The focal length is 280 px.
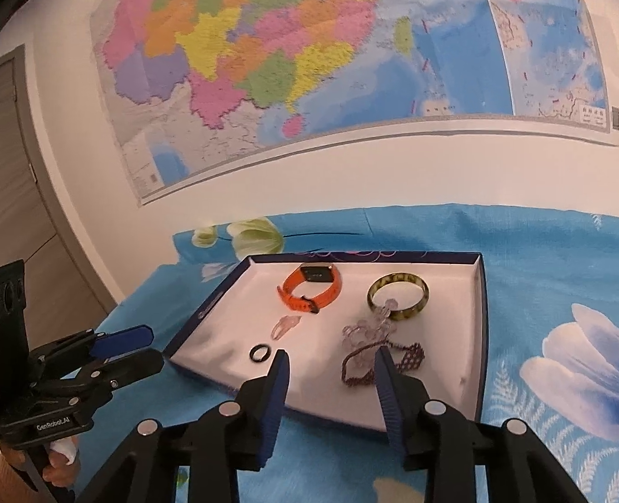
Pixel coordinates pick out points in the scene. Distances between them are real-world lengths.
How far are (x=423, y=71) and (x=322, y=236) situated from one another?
0.263m

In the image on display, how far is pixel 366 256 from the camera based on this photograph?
30.3cm

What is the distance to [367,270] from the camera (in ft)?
1.000

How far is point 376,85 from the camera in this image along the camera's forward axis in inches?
11.03

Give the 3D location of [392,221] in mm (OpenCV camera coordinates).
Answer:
(105, -39, 344)

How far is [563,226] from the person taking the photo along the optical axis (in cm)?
22.7

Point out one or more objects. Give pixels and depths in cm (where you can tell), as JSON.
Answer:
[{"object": "clear bead bracelet", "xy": [368, 328]}, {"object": "orange watch", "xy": [313, 287]}, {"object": "maroon beaded bracelet", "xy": [363, 379]}, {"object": "pink ring", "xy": [286, 326]}, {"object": "dark-rimmed white tray", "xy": [479, 337], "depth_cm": 17.9}, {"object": "green-yellow bangle", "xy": [399, 294]}]

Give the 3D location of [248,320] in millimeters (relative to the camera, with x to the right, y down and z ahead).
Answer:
(-72, 78, 311)

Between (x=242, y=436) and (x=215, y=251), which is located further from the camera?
(x=215, y=251)

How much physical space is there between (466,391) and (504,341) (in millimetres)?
59

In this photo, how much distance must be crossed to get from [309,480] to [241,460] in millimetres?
125

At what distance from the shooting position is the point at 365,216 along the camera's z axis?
14.39 inches

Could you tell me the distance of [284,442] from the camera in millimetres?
171

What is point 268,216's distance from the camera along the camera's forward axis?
0.467 meters

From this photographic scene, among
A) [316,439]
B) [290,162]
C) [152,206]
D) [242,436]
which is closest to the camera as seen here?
[242,436]

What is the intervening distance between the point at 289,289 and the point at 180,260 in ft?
1.363

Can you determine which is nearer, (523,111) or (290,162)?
(523,111)

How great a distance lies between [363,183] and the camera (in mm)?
361
